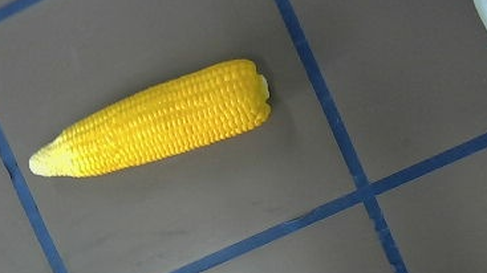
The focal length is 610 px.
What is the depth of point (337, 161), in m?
0.456
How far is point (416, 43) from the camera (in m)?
0.444
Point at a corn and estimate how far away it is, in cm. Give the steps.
Location: (212, 105)
Edge pixels: (30, 168), (265, 86)
Size in pixels = √((265 - 30)² + (168 - 86)²) = 249 px
True size ≈ 18.7 cm
Distance = focal length · true size / size in pixels = 610 · 18.7 / 249 = 45.8 cm
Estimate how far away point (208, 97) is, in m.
0.417
